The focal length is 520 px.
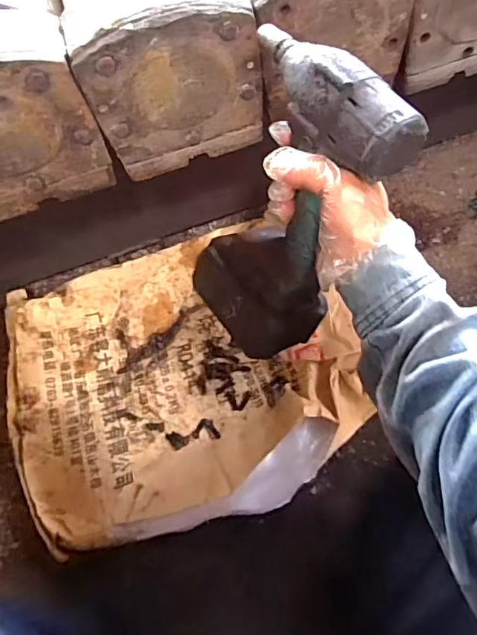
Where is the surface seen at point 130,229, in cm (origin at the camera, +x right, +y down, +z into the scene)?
(-19.4, -16.6, 95.3)

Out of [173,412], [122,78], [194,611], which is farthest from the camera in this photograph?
[173,412]

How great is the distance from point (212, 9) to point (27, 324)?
2.149 feet

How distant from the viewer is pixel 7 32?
42.1cm

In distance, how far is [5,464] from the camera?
88.2cm

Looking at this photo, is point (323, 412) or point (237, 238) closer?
point (237, 238)

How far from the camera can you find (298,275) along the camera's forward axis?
16.74 inches

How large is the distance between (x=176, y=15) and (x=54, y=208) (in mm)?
536

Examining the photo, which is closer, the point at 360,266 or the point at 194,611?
the point at 360,266

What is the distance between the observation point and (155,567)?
811 mm

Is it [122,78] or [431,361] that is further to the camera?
[122,78]

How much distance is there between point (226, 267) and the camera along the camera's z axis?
45.6 centimetres

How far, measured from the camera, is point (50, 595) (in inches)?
31.53

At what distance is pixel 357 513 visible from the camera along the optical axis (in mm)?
809

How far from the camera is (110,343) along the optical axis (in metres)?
0.927

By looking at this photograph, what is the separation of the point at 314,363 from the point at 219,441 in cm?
18.9

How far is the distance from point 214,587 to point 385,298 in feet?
1.900

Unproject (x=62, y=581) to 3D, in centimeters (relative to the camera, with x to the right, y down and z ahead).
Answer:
(-23.2, 34.3, 80.7)

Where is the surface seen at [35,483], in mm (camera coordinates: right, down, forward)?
(-281, 222, 815)

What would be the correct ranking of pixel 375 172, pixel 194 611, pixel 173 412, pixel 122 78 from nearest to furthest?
pixel 375 172, pixel 122 78, pixel 194 611, pixel 173 412

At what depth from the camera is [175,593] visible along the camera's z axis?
80.1 centimetres

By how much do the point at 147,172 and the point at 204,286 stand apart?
0.154 metres

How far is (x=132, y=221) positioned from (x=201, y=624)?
2.003 feet
